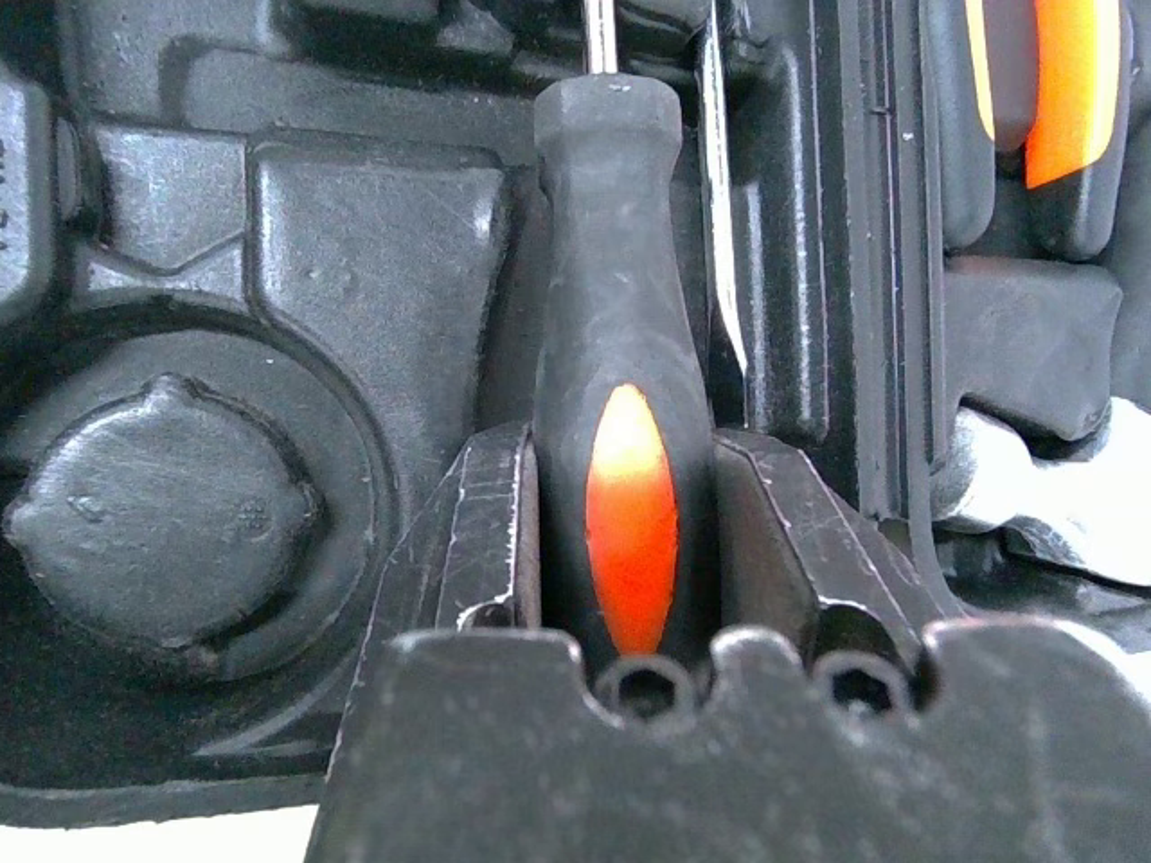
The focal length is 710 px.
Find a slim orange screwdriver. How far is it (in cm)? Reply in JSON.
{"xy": [621, 432], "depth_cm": 7.9}
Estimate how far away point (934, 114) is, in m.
0.117
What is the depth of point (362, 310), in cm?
8.9
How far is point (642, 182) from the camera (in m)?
0.086
